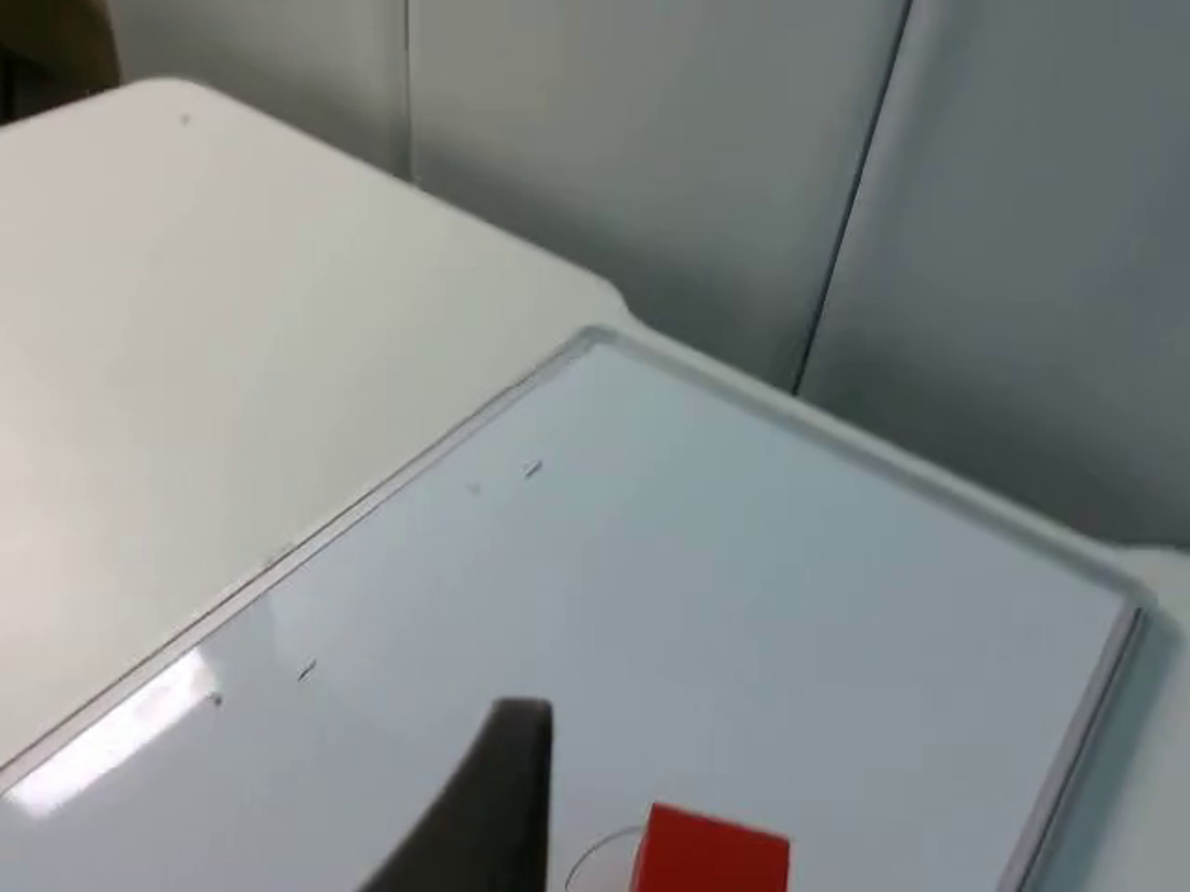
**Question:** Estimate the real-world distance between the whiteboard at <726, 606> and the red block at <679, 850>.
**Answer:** 22.7 cm.

